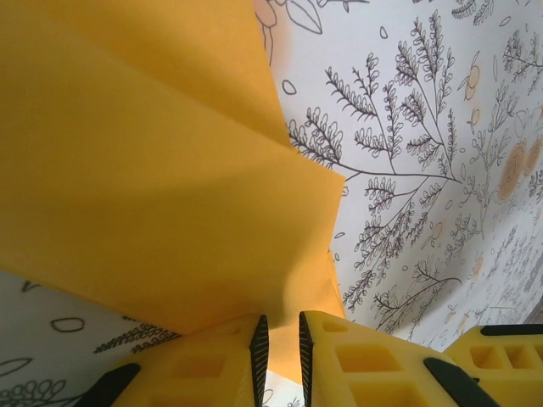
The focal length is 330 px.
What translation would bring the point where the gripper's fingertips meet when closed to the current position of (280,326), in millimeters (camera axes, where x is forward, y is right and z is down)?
(4, 0, 2)

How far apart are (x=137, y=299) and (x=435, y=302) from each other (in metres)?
0.177

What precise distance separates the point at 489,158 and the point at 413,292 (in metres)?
0.085

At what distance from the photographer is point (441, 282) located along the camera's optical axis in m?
0.186

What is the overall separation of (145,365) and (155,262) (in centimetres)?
1.9

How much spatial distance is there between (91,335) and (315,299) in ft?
0.212

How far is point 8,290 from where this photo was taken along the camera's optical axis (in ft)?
0.171

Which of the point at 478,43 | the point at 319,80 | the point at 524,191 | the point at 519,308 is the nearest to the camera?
the point at 319,80

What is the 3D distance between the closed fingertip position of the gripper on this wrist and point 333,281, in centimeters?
2.7

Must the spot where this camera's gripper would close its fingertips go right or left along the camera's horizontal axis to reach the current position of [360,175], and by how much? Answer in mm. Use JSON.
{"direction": "right", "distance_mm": 25}

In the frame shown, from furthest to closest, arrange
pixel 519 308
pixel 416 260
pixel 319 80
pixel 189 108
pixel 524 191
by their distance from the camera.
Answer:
pixel 519 308, pixel 524 191, pixel 416 260, pixel 319 80, pixel 189 108

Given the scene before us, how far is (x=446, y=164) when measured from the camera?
14.4 centimetres

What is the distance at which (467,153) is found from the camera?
0.156m

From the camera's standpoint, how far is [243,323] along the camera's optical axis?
80 mm

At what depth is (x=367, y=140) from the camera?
0.334ft

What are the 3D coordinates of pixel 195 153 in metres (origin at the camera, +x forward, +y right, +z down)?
(0.063, -0.015, -0.010)

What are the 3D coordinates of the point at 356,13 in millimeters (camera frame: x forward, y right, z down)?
(83, 21, -48)

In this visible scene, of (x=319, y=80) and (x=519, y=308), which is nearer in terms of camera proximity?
(x=319, y=80)

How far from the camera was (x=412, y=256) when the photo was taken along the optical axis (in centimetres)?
14.9

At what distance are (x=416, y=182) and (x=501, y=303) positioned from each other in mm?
270

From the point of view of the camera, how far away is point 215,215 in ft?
0.231

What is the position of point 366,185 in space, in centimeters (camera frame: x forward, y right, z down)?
(10.8, 3.0, -0.6)

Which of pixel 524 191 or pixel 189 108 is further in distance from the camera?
pixel 524 191

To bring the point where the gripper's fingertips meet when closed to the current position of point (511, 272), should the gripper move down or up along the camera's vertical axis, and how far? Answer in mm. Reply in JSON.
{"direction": "down", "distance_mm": 29}

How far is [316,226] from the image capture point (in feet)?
0.305

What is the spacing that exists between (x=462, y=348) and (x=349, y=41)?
133 millimetres

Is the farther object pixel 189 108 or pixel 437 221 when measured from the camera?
pixel 437 221
